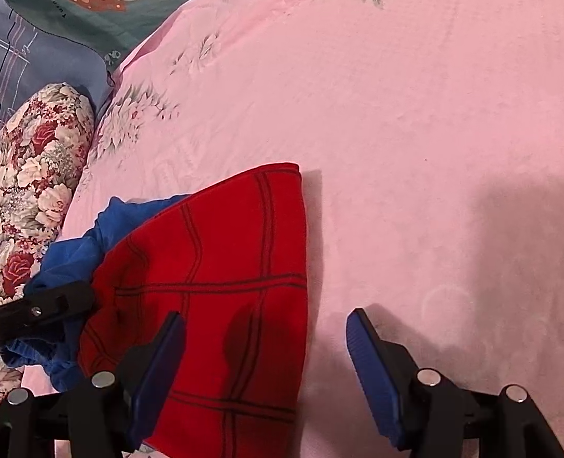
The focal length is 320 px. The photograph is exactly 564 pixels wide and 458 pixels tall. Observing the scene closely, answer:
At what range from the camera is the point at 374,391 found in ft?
0.267

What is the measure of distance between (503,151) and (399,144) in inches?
2.15

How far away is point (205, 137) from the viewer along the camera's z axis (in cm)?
28.1

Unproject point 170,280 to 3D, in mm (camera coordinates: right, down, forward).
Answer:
(-63, 29, 172)

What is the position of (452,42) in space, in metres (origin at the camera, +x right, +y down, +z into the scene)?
(0.112, -0.121, 0.159)

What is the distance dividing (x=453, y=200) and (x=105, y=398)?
0.142 metres

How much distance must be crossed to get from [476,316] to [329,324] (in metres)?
0.061

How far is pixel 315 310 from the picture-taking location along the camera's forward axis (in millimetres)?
138

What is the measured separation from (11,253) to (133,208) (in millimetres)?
366

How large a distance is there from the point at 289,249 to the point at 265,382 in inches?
2.34

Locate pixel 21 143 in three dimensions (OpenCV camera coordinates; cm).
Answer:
(-53.3, -18.1, 47.6)

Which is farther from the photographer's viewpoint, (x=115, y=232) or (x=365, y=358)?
(x=115, y=232)

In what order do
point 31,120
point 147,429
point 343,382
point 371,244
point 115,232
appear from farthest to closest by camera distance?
point 31,120 > point 115,232 > point 371,244 > point 343,382 > point 147,429

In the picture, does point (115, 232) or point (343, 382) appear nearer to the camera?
point (343, 382)

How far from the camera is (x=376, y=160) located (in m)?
0.156

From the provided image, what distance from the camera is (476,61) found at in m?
0.143

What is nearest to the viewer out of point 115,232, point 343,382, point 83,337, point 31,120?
point 343,382

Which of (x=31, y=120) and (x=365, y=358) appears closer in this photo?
(x=365, y=358)

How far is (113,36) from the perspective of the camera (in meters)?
0.557

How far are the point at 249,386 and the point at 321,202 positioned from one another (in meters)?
0.097

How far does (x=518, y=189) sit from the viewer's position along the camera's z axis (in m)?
0.105

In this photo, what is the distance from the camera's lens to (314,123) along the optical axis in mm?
200

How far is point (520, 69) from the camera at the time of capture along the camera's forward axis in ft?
0.401
